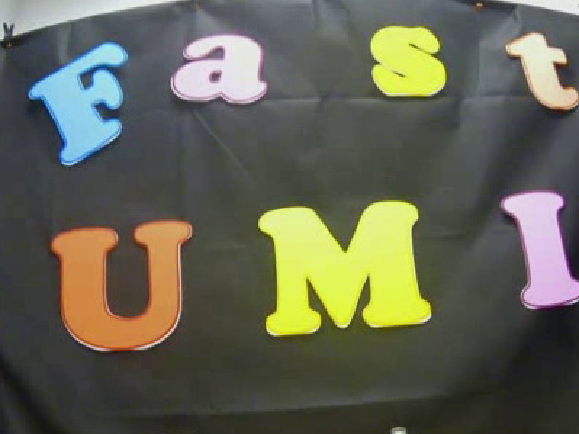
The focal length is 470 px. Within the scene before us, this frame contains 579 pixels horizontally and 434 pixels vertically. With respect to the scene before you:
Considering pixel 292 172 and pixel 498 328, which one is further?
pixel 292 172

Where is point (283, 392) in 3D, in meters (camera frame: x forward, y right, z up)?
(0.852, -0.013, -0.390)

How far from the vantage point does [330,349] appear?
0.882 m

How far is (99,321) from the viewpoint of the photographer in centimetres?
88.3

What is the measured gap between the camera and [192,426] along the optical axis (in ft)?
2.705

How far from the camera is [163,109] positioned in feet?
3.436

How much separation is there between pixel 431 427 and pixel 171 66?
3.658ft

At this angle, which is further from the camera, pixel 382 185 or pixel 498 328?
pixel 382 185

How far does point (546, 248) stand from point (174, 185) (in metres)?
0.824

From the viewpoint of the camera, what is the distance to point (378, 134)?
3.422 feet

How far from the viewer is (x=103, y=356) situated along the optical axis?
33.94 inches

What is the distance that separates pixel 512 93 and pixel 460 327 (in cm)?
67.7

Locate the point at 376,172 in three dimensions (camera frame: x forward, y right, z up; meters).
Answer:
(1.015, 0.190, 0.117)

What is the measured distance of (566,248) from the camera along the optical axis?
0.900 m

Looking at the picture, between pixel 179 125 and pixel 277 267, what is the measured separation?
0.438m

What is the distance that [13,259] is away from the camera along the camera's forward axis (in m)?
0.917

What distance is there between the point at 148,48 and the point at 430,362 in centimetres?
108.6

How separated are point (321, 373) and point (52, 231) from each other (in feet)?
2.239

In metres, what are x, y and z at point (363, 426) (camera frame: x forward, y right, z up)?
(0.825, 0.149, -0.466)

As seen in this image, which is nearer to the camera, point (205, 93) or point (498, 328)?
point (498, 328)

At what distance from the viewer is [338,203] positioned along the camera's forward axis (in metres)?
0.990
